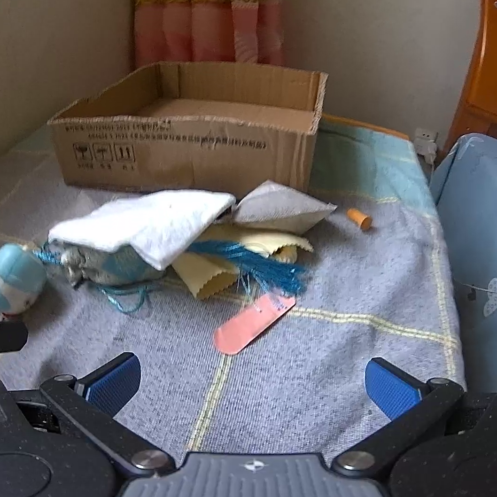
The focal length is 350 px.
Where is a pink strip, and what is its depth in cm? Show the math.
Position in the image: (254, 324)
Opposite edges: (243, 308), (262, 332)
Size in pixels = sqrt((262 - 243)^2 + (332 - 308)^2) = 31 px
Physical size ≈ 2.1 cm
Distance from the camera = focal length * physical size / size in pixels = 350 * 2.1 / 31 = 23.7 cm
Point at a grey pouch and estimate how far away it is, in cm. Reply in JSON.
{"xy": [279, 211], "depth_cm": 25.8}
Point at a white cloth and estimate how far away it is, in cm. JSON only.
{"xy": [153, 227], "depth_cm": 20.8}
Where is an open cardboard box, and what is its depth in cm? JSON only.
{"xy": [190, 156], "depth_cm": 28.2}
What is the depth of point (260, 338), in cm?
22.1
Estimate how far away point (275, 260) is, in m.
0.249
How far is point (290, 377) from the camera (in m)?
0.200
